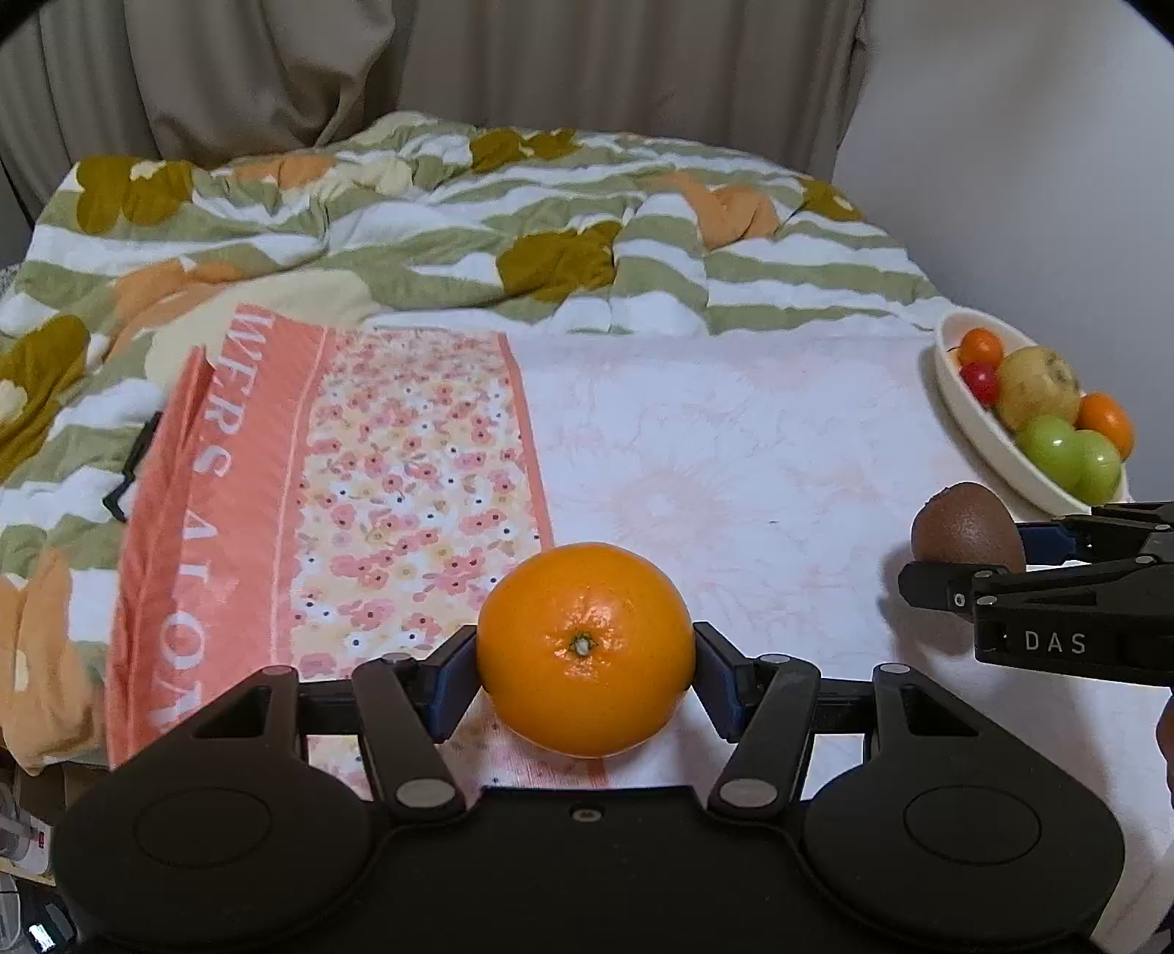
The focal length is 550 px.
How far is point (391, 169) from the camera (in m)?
0.760
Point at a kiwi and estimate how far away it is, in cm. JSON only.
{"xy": [963, 525], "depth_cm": 17.9}
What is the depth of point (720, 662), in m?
0.117
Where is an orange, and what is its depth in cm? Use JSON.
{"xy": [585, 634], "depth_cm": 12.1}
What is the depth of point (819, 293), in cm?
71.6
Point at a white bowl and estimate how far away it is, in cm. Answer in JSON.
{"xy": [980, 425], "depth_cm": 26.3}
